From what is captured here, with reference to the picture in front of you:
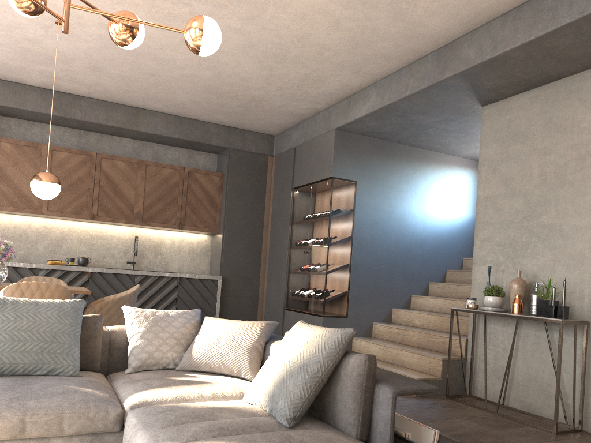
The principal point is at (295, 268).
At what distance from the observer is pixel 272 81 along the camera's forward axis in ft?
17.7

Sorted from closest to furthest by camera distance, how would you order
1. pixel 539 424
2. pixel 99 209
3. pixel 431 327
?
pixel 539 424 → pixel 431 327 → pixel 99 209

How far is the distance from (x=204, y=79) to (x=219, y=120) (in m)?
1.41

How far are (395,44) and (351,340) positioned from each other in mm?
3195

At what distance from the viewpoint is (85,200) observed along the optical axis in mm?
6437

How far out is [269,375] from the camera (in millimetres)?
2307

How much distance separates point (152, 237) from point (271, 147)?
2.14m

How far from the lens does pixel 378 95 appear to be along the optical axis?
5166 mm

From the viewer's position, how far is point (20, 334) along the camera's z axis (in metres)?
2.67

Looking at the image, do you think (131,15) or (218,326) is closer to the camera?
(131,15)

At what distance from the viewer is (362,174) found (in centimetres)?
609

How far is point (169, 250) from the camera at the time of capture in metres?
7.27

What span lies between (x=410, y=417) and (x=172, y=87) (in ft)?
14.3

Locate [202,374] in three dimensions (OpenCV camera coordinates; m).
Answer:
(-0.54, 0.62, 3.00)

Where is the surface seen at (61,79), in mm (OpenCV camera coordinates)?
(-2645, -2136, 5760)

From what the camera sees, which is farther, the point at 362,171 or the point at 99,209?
the point at 99,209

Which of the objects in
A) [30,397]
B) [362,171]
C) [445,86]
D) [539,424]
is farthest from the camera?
[362,171]

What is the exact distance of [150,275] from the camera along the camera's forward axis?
6564mm

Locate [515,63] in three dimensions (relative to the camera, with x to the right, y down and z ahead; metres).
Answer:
(1.70, -1.58, 3.94)

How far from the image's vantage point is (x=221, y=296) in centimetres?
709

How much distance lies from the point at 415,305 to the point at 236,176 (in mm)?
3021

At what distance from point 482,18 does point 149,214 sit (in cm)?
461

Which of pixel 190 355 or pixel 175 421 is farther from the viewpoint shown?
pixel 190 355
